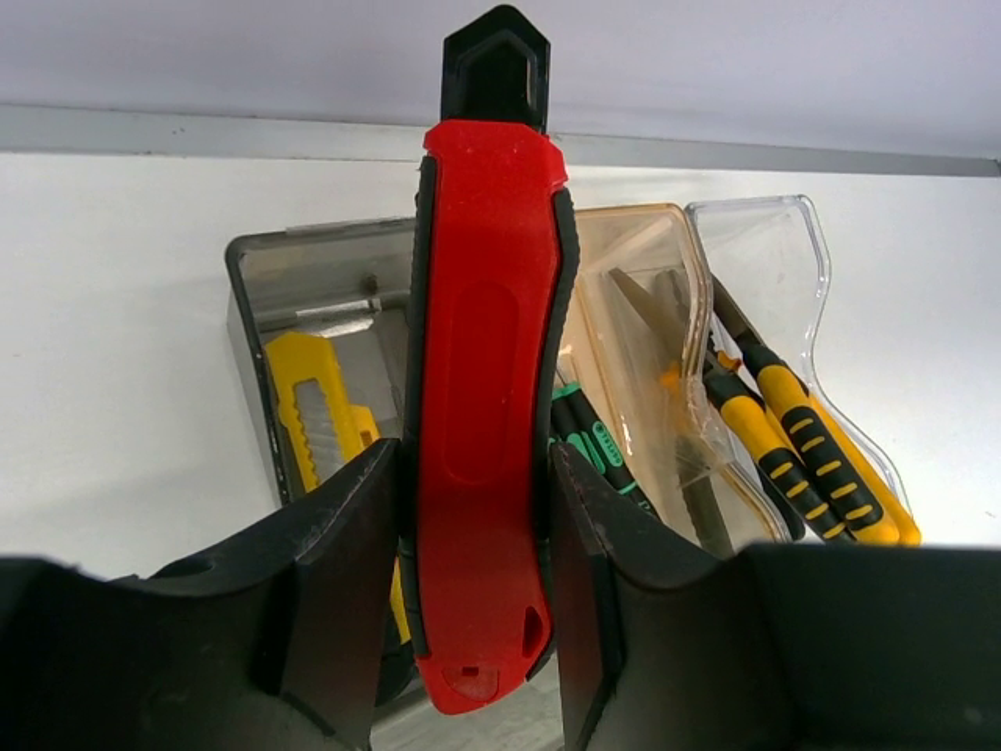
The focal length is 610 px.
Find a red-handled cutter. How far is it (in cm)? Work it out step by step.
Location: (482, 391)
Edge pixels: (411, 356), (555, 365)
Size in pixels = sqrt((555 - 411)^2 + (365 - 356)^2) = 144 px
True size ≈ 2.8 cm
Distance = focal length * true size / size in pixels = 610 * 2.8 / 144 = 11.9 cm
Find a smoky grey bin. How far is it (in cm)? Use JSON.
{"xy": [297, 274], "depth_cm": 18.4}
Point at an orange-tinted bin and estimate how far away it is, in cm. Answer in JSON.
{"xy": [627, 296], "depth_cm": 26.6}
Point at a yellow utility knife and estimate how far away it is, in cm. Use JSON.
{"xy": [313, 415], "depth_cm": 20.1}
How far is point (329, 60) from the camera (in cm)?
21.7
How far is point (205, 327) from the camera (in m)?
0.21
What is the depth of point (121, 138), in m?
0.21
